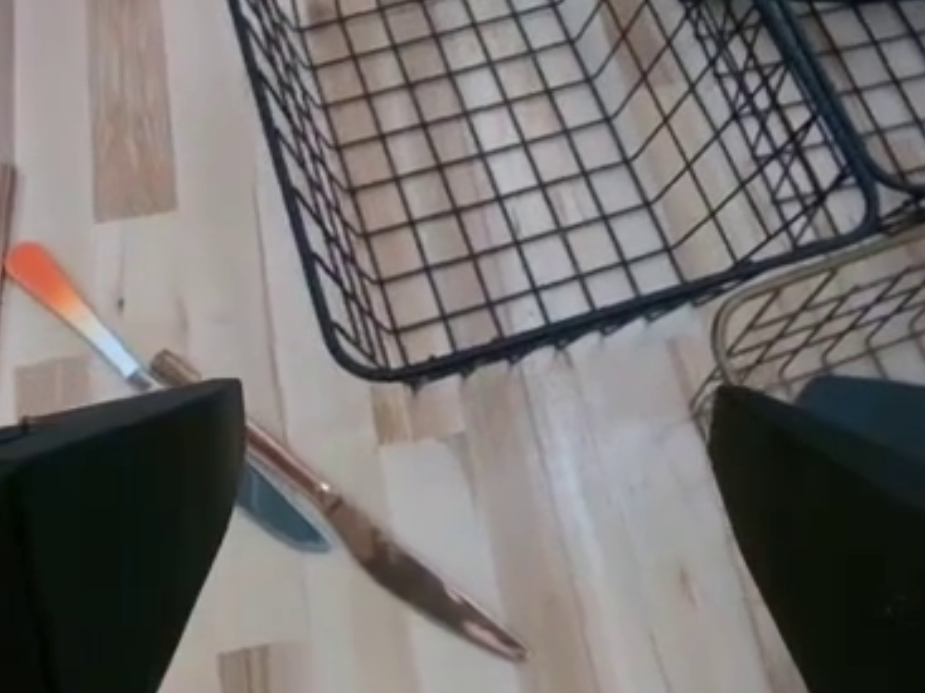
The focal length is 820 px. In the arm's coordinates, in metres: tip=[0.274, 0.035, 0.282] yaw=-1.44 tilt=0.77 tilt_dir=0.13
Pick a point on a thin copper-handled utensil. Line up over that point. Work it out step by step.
Thin copper-handled utensil: at (399, 573)
Going straight down, the gripper lands at: (426, 571)
Gap right in the image ≈ -0.013 m
Gap up in the image ≈ 0.000 m
Image right, in the arm's axes = (cos(yaw), sin(yaw)) = (cos(-1.44), sin(-1.44)) = (0.130, -0.991)
Image up, in the arm's axes = (-sin(yaw), cos(yaw)) = (0.991, 0.130)
Move = gap right × image right + gap up × image up = -0.013 × (0.130, -0.991) + 0.000 × (0.991, 0.130) = (-0.002, 0.013) m
Target = tip + move = (0.274, 0.035) + (-0.002, 0.013) = (0.272, 0.048) m
Distance to move = √((-0.002)² + 0.013²) = 0.013 m
Already lined up (within 0.02 m)? 0.013 < 0.02, so yes
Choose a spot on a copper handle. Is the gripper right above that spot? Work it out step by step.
Copper handle: at (170, 366)
Going straight down, the gripper lands at: (426, 571)
Gap right in the image ≈ -0.130 m
Gap up in the image ≈ 0.099 m
Image right, in the arm's axes = (cos(yaw), sin(yaw)) = (cos(-1.44), sin(-1.44)) = (0.130, -0.991)
Image up, in the arm's axes = (-sin(yaw), cos(yaw)) = (0.991, 0.130)
Move = gap right × image right + gap up × image up = -0.130 × (0.130, -0.991) + 0.099 × (0.991, 0.130) = (0.081, 0.142) m
Target = tip + move = (0.274, 0.035) + (0.081, 0.142) = (0.355, 0.177) m
Distance to move = √(0.081² + 0.142²) = 0.163 m
Lined up (within 0.02 m)? 0.163 ≥ 0.02, so no
